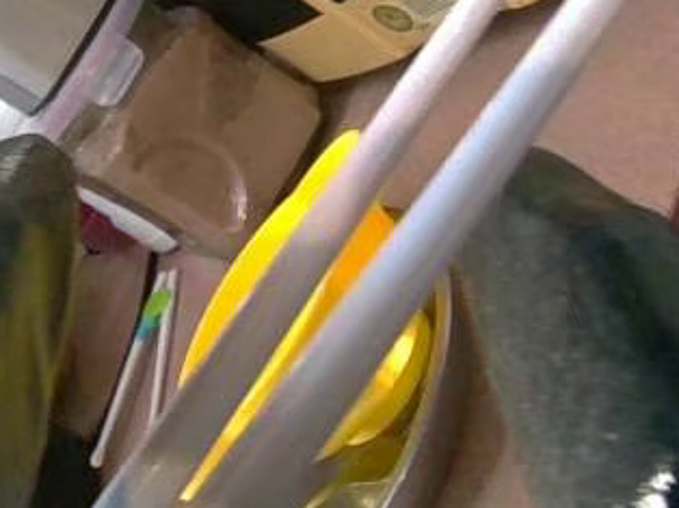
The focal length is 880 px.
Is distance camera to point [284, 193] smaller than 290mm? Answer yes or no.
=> no
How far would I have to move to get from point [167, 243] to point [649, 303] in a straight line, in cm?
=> about 58.0cm
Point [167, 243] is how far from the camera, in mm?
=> about 632mm
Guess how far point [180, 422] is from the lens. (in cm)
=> about 8.6cm
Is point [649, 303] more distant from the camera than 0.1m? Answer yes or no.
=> no
